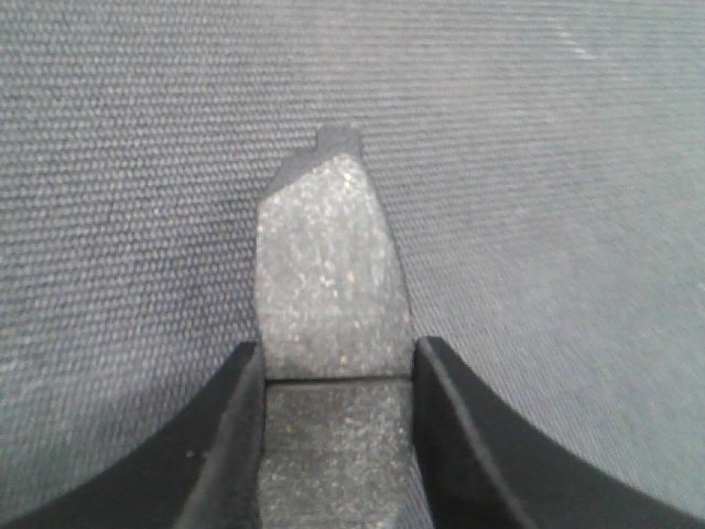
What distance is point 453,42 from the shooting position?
16.3 centimetres

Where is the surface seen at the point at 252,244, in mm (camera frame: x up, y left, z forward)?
(-1, 22, 138)

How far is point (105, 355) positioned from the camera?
12.5cm

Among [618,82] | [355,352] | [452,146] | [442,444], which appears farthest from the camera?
[618,82]

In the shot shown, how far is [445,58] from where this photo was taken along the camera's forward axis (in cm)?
16.2

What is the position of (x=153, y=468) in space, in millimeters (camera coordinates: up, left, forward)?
(-30, 24, 72)

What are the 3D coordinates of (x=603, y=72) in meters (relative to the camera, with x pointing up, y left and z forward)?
(0.056, -0.088, 0.182)

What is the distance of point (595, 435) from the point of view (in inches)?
6.69

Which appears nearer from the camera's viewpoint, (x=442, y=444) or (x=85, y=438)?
(x=442, y=444)

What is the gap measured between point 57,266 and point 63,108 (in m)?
0.036

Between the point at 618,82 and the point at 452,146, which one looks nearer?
the point at 452,146

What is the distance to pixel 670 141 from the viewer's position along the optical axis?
7.45 inches

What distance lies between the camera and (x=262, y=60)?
143mm

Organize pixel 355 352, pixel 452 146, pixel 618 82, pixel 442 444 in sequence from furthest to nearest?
1. pixel 618 82
2. pixel 452 146
3. pixel 355 352
4. pixel 442 444

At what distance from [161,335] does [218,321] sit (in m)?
0.014

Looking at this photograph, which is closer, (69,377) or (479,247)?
(69,377)

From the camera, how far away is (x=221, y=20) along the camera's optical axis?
0.459 feet

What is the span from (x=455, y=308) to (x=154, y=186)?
8.8 cm

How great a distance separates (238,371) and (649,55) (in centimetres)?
17.8

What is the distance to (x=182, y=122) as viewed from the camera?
13.4 cm

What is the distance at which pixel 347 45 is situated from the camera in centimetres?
15.1

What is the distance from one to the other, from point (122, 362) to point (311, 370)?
45 mm
